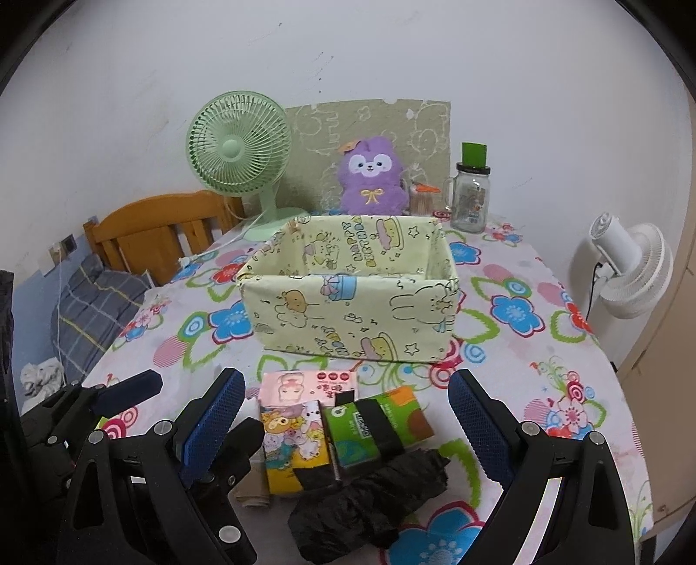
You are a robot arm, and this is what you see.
further back: the purple plush toy located at x=374, y=182 or the green tissue pack located at x=383, y=427: The purple plush toy
the crumpled black bag located at x=369, y=495 camera depth: 136mm
shallower of the green fan located at x=239, y=148 and point x=359, y=161: The green fan located at x=239, y=148
the pink packet located at x=310, y=382 distance from viewpoint: 239mm
direct distance point x=336, y=337–the purple plush toy located at x=374, y=182: 382mm
depth of point x=466, y=391: 94mm
